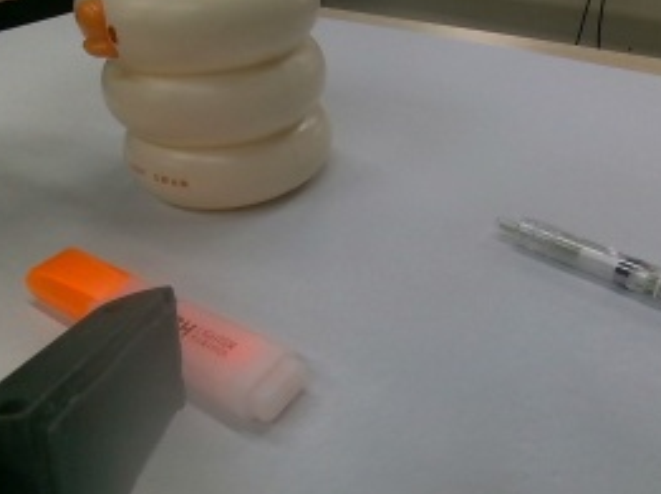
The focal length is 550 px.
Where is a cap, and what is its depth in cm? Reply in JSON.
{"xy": [74, 281], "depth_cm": 19.7}
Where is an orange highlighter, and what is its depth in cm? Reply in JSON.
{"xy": [245, 374], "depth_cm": 16.3}
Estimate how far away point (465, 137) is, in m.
0.309
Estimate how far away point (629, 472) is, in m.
0.150
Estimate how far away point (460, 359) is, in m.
0.184
